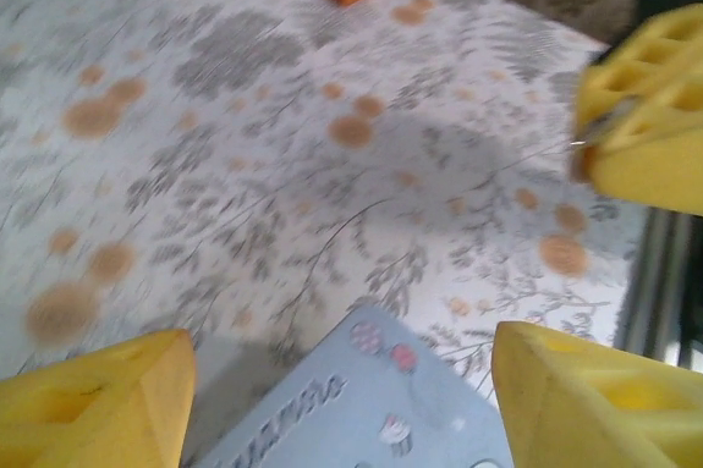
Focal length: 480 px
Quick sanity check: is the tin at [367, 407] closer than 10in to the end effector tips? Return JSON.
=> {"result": true}
